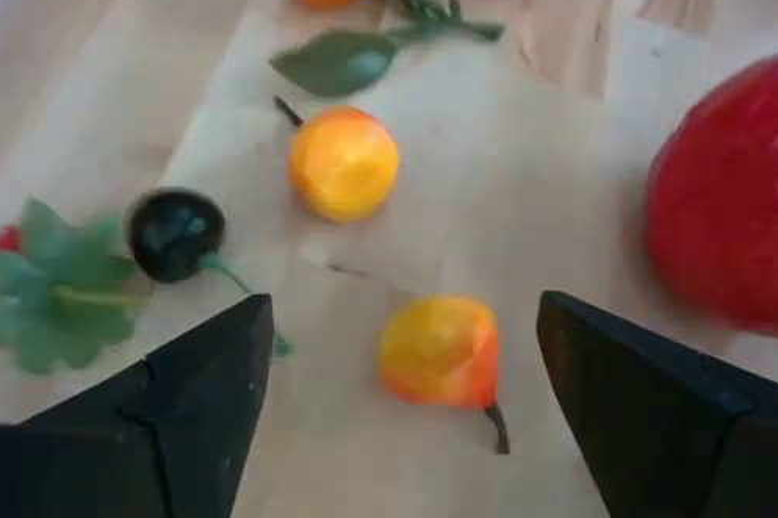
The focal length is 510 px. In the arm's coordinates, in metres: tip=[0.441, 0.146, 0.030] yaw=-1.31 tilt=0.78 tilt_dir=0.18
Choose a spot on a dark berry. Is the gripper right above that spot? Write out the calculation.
Dark berry: pixel (174, 232)
Spot straight below the gripper: (408, 335)
Gap right in the picture ≈ -0.059 m
Gap up in the picture ≈ 0.025 m
Picture right, in the arm's axes = (cos(yaw), sin(yaw)) = (cos(-1.31), sin(-1.31)) = (0.258, -0.966)
Picture up, in the arm's axes = (-sin(yaw), cos(yaw)) = (0.966, 0.258)
Move = gap right × picture right + gap up × picture up = -0.059 × (0.258, -0.966) + 0.025 × (0.966, 0.258) = (0.009, 0.063) m
New position = tip + move = (0.441, 0.146) + (0.009, 0.063) = (0.450, 0.209) m
Distance to move = √(0.009² + 0.063²) = 0.064 m
Lined up (within 0.02 m)? 0.064 ≥ 0.02, so no
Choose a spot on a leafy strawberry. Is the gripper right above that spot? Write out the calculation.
Leafy strawberry: pixel (36, 282)
Spot straight below the gripper: (408, 335)
Gap right in the picture ≈ -0.084 m
Gap up in the picture ≈ 0.008 m
Picture right, in the arm's axes = (cos(yaw), sin(yaw)) = (cos(-1.31), sin(-1.31)) = (0.258, -0.966)
Picture up, in the arm's axes = (-sin(yaw), cos(yaw)) = (0.966, 0.258)
Move = gap right × picture right + gap up × picture up = -0.084 × (0.258, -0.966) + 0.008 × (0.966, 0.258) = (-0.014, 0.083) m
New position = tip + move = (0.441, 0.146) + (-0.014, 0.083) = (0.427, 0.229) m
Distance to move = √((-0.014)² + 0.083²) = 0.084 m
Lined up (within 0.02 m)? 0.084 ≥ 0.02, so no
